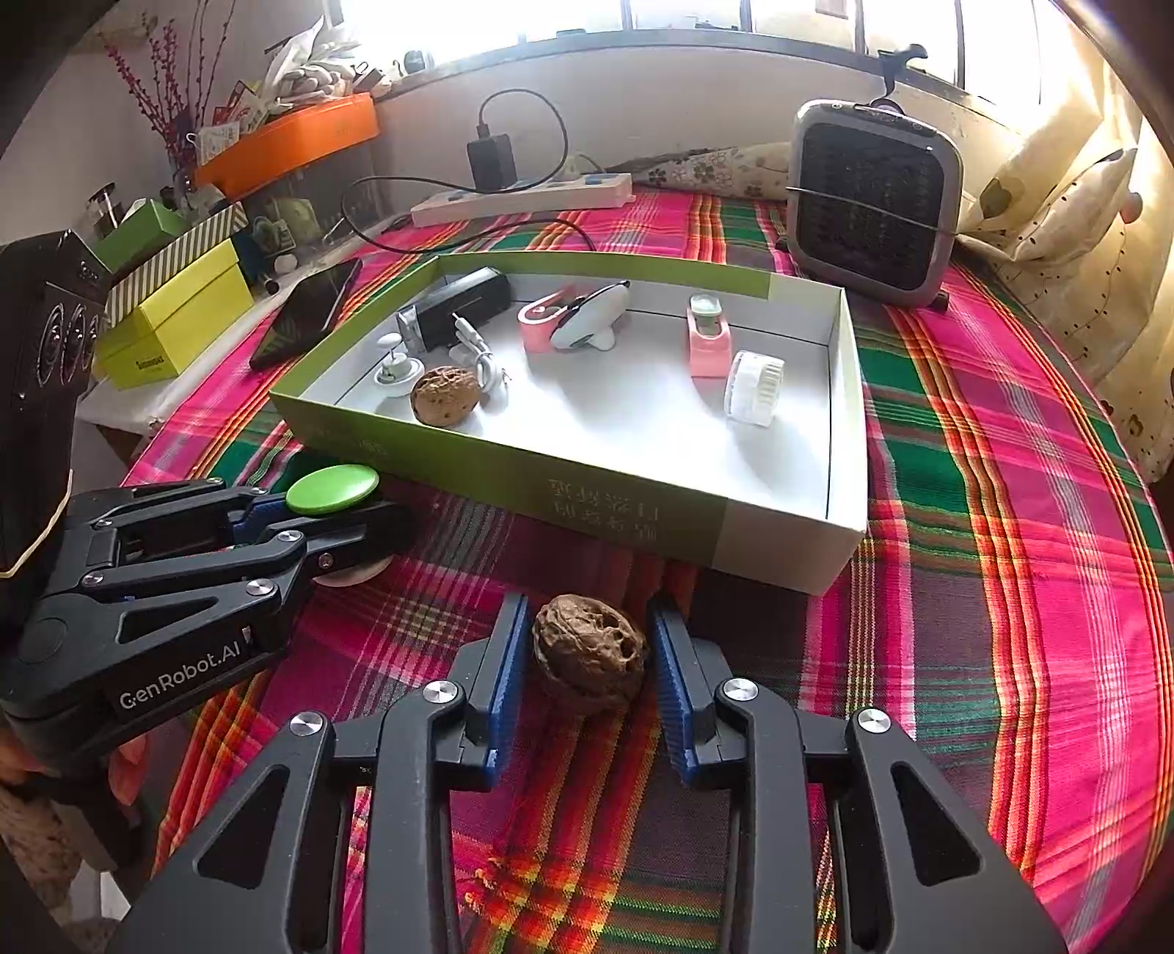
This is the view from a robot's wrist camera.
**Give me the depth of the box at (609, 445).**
Seen from the camera, the box at (609, 445) lies at a depth of 172 millimeters.

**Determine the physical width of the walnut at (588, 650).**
To grasp the walnut at (588, 650), the gripper must open about 27 millimeters.

